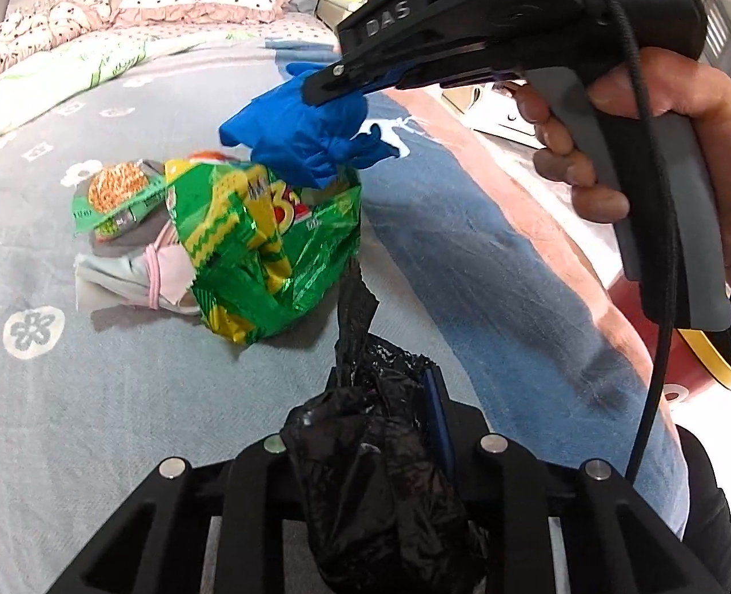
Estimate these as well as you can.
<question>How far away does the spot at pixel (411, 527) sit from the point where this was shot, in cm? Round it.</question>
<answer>Looking through the camera, the spot at pixel (411, 527) is about 6 cm away.</answer>
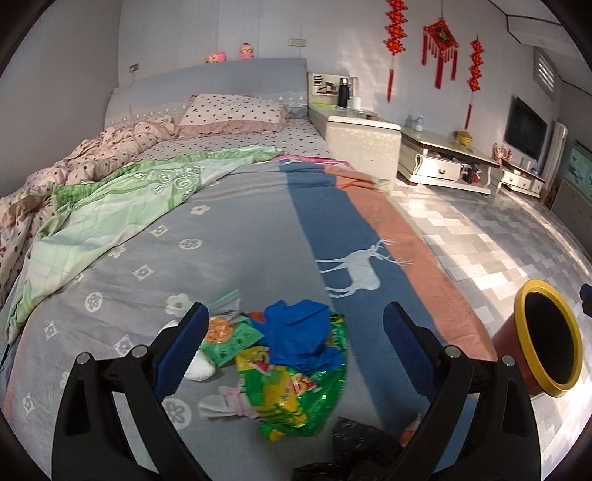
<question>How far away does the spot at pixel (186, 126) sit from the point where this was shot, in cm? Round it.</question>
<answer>Looking through the camera, the spot at pixel (186, 126) is about 129 cm away.</answer>
